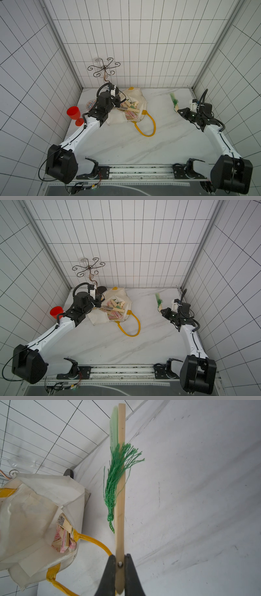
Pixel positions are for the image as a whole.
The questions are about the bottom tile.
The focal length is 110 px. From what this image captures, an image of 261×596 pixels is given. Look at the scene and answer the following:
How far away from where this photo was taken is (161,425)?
30.9 centimetres

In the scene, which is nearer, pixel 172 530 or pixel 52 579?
pixel 172 530

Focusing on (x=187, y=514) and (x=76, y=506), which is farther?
(x=76, y=506)

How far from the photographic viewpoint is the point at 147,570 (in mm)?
248

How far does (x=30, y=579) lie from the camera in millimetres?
300

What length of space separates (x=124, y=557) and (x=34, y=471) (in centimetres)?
80.4

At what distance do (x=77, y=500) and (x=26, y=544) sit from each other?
0.24 m

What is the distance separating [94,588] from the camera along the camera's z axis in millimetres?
328

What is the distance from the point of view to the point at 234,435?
20.8cm

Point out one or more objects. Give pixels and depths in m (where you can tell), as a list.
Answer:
- counter (205, 501): 0.213 m
- tote bag (23, 518): 0.351 m
- loose tassel (116, 479)

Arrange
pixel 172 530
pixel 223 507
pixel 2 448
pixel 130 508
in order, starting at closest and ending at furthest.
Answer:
pixel 223 507
pixel 172 530
pixel 130 508
pixel 2 448

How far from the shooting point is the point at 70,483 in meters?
0.39

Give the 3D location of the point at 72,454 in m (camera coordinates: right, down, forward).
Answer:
(-0.292, -0.206, 0.527)

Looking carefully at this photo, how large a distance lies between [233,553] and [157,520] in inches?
4.94

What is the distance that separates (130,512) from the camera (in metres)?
0.31

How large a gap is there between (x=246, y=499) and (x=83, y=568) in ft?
1.51

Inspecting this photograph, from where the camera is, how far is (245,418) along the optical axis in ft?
0.67

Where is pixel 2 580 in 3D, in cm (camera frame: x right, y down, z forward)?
(-71.3, 42.8, 54.5)
